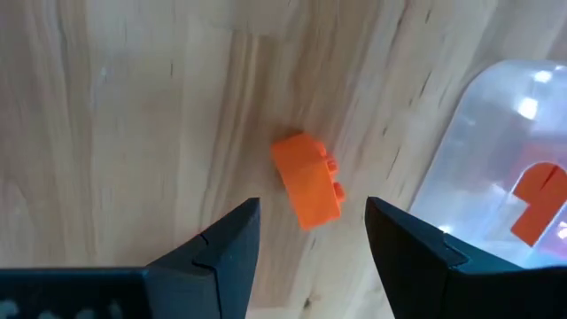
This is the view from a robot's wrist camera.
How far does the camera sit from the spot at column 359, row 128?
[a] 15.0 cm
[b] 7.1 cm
[a] 15.0 cm
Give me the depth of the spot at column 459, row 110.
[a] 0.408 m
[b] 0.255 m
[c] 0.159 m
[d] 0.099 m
[c] 0.159 m
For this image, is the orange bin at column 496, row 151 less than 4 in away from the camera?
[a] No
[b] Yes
[a] No
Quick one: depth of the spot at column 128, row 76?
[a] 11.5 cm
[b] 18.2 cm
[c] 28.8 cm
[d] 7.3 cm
[a] 11.5 cm
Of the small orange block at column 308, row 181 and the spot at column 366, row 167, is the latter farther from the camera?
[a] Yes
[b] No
[a] Yes
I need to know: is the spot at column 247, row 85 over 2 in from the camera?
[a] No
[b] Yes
[b] Yes
